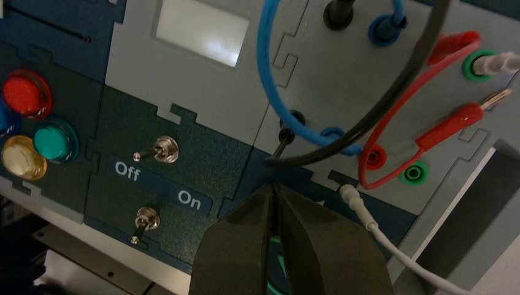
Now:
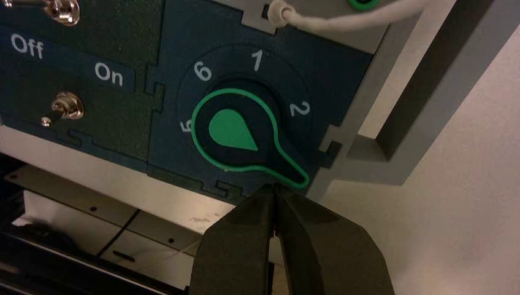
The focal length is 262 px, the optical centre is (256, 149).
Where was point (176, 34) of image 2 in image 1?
[254, 180]
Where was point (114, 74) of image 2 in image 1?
[194, 200]
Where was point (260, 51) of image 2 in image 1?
[322, 201]
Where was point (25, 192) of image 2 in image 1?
[48, 251]
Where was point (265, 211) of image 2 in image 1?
on the gripper
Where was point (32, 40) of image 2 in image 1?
[132, 167]
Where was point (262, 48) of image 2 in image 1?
[324, 199]
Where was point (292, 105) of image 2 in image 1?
hidden
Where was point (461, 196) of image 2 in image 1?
out of view
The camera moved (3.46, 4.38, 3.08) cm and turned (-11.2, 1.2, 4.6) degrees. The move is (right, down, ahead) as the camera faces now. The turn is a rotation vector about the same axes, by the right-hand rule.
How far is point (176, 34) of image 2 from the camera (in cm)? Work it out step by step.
Match in image 1: (254, 180)
Lens distortion: small
Without the rotation = (254, 180) rotated by (11.2, -1.2, -4.6) degrees = (249, 129)
Parallax in y = 129 - 34 = 95 px
Pixels from centre = 129 - 149 = -20 px
Depth = (focal length * move down - pixels from centre * move ahead) / parallax = (262 * 4.38 - (-20) * 3.08) / 95 = (1147.56 - (-61.6)) / 95 = 1209.16 / 95 = 12.7 cm
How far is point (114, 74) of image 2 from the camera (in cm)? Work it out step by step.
Match in image 1: (194, 200)
Lens distortion: small
Without the rotation = (194, 200) rotated by (11.2, -1.2, -4.6) degrees = (192, 153)
Parallax in y = 153 - 74 = 79 px
Pixels from centre = 153 - 149 = 4 px
Depth = (focal length * move down - pixels from centre * move ahead) / parallax = (262 * 4.38 - 4 * 3.08) / 79 = (1147.56 - 12.32) / 79 = 1135.24 / 79 = 14.4 cm
